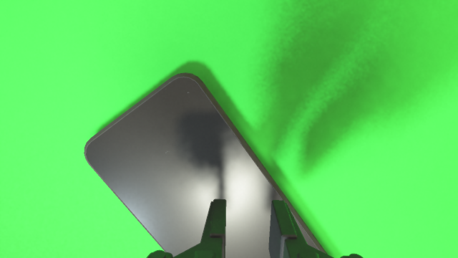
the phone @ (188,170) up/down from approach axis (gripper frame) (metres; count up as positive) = 0.018
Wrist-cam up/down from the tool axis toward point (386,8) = up
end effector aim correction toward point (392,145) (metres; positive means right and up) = 0.077, 0.030
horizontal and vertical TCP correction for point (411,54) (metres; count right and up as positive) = 0.080, 0.076
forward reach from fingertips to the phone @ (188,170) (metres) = 0.021
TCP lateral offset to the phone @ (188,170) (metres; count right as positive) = -0.030
